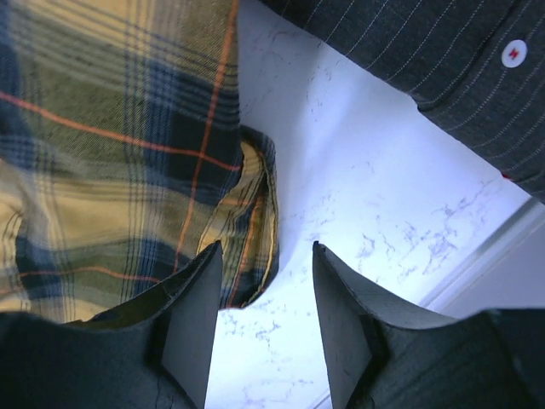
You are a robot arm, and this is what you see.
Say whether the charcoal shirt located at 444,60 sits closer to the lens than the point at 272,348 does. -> Yes.
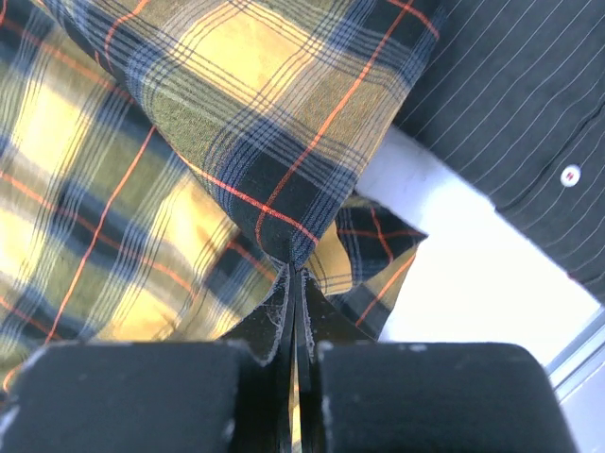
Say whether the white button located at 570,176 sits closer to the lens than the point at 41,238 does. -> Yes.
